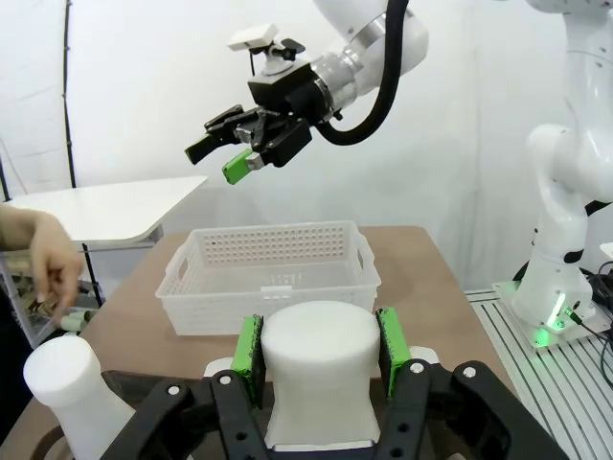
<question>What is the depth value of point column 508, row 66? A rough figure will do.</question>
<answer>1.3 m</answer>
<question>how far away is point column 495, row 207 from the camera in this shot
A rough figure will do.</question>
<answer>1.5 m</answer>
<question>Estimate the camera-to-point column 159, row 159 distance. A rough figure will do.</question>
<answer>1.4 m</answer>
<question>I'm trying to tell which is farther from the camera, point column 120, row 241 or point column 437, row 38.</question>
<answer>Point column 437, row 38</answer>
